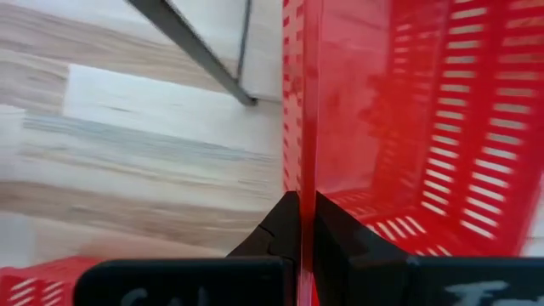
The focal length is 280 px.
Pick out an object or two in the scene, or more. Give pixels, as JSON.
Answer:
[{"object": "red basket", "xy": [303, 161]}]

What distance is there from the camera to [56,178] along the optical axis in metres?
0.232

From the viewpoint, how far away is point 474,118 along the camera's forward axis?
0.145 m

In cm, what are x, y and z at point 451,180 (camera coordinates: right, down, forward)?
(10.3, 1.4, 15.8)

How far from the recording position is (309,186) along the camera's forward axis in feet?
0.280

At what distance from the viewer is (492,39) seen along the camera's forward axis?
0.136 metres

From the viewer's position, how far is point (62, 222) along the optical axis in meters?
0.234

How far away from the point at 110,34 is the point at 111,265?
253mm

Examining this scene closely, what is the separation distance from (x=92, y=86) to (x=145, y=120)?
0.053 metres

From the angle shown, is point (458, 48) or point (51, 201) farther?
point (51, 201)

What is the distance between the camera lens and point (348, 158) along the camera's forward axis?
0.175 meters

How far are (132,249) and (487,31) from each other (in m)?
0.290

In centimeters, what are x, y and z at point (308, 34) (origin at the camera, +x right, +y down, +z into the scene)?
(0.9, -3.1, 7.1)

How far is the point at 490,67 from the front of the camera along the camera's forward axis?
5.39 inches

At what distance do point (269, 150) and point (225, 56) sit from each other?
87 millimetres

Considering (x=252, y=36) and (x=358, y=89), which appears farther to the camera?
(x=252, y=36)

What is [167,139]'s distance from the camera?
23.4 centimetres

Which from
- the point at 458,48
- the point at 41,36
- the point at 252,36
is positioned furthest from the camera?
the point at 41,36
